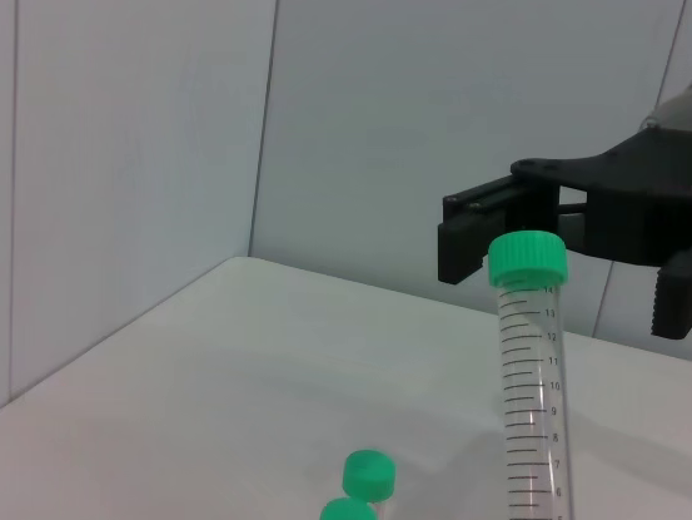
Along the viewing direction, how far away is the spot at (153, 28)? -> 56 cm.
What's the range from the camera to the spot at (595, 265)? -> 78 cm.
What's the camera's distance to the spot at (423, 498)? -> 49 cm.
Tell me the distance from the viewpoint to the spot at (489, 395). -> 63 cm.
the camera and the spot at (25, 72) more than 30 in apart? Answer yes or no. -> No.
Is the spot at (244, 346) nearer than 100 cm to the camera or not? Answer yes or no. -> Yes.
